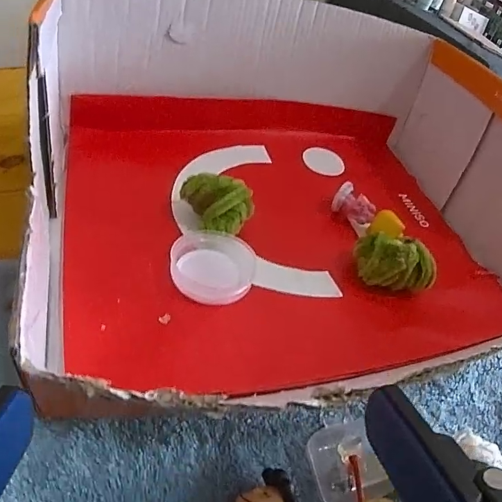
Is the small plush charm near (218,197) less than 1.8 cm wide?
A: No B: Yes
A
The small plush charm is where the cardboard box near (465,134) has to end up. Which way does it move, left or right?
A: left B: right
A
